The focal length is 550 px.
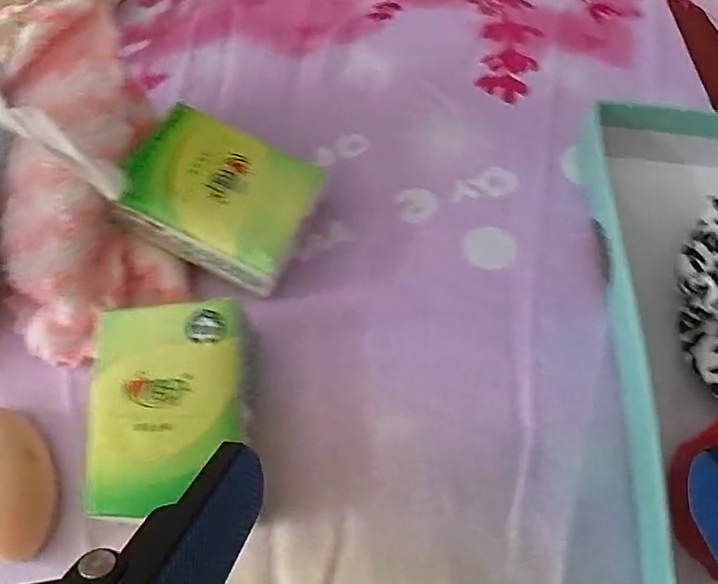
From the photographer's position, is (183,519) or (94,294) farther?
(94,294)

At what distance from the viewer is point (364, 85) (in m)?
0.229

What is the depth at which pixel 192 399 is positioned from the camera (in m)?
0.144

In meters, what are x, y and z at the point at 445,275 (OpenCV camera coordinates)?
(0.029, -0.006, 0.182)

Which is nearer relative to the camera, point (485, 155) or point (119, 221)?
point (119, 221)

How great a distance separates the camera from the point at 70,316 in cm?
16.1

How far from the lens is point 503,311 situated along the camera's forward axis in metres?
0.175

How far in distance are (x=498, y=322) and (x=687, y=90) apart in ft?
0.552

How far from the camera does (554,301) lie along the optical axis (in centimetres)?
17.5

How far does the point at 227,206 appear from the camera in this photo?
16.8 cm

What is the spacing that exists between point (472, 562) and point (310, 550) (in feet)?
0.150

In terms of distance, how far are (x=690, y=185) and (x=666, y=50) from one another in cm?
10.1

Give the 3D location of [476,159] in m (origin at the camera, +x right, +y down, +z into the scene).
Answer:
(0.045, -0.052, 0.206)

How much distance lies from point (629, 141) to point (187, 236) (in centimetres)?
16.8

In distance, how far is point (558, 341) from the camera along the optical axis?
16.8cm

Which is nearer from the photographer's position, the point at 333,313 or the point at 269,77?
the point at 333,313

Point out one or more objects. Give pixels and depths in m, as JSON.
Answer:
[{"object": "pink fluffy cloth", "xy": [62, 219], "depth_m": 0.154}, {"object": "pink floral sheet", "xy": [438, 309], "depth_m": 0.176}, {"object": "shallow teal-rimmed tray", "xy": [623, 309], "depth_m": 0.149}]

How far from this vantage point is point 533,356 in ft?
0.545
